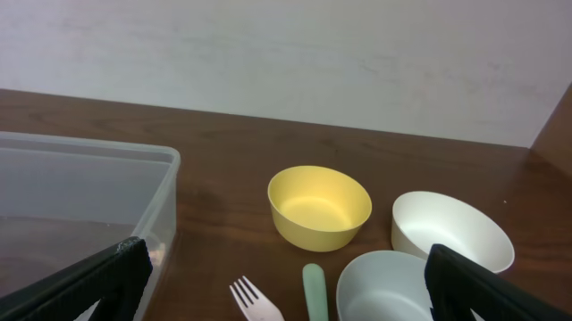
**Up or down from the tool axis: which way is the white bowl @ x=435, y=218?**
down

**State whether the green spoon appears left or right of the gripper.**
right

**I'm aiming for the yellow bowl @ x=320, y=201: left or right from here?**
right

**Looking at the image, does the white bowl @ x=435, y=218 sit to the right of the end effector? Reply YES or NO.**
YES

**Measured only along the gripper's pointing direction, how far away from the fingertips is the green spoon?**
14.6 cm

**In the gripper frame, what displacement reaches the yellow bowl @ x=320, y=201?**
4.8 cm right, then 14.3 cm down, then 26.0 cm forward

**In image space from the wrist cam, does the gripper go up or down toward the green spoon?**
down

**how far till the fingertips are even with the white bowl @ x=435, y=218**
22.9 cm

